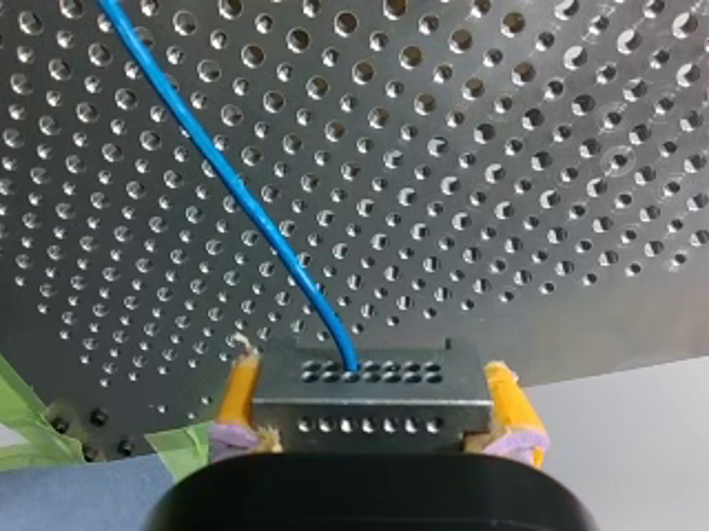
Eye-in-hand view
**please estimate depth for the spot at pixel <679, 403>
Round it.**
38 cm

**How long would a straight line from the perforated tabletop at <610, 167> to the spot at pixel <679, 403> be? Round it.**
17 cm

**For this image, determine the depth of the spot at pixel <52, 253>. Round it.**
35 cm

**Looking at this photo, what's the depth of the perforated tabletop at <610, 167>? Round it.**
29 cm

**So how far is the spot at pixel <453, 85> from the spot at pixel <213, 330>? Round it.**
19 cm

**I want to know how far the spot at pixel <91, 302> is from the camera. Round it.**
36 cm

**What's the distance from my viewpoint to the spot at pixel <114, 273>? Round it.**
35 cm

